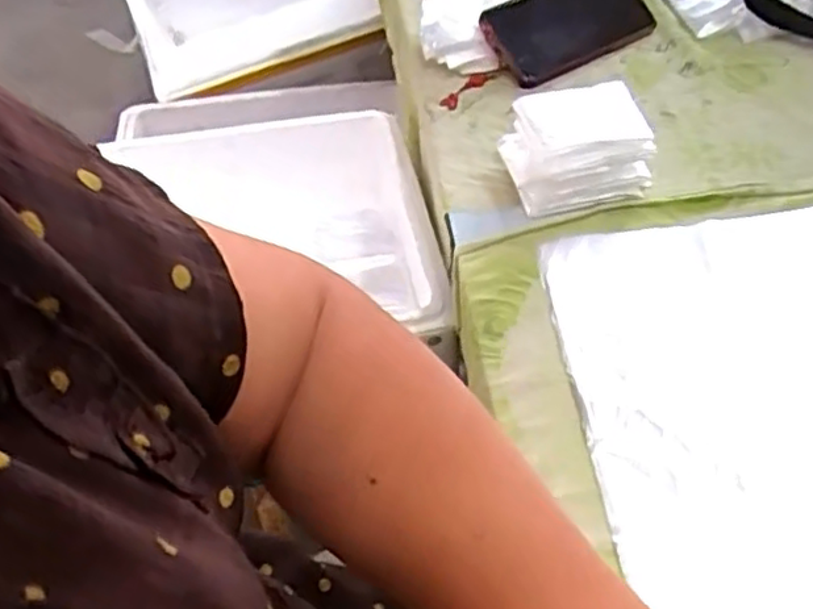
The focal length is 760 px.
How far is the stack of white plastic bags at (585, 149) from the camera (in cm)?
56.4
